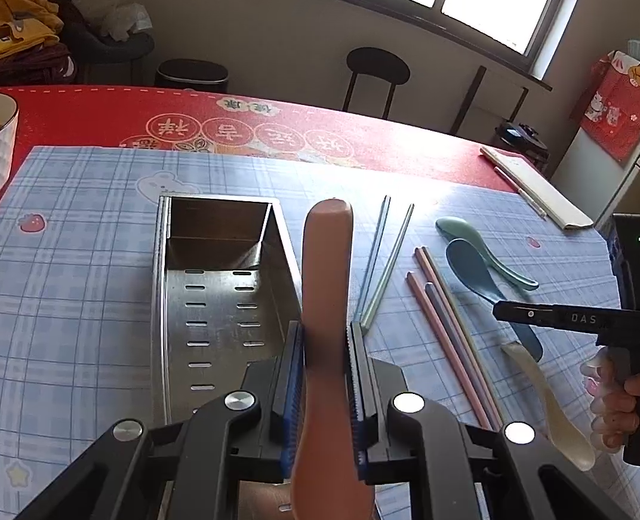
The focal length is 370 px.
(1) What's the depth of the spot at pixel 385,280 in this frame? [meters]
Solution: 0.33 meters, roughly.
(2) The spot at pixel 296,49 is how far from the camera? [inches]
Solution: 45 inches, roughly.
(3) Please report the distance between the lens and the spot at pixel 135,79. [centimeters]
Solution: 97 centimeters.
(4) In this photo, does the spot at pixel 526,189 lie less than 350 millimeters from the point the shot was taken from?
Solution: no
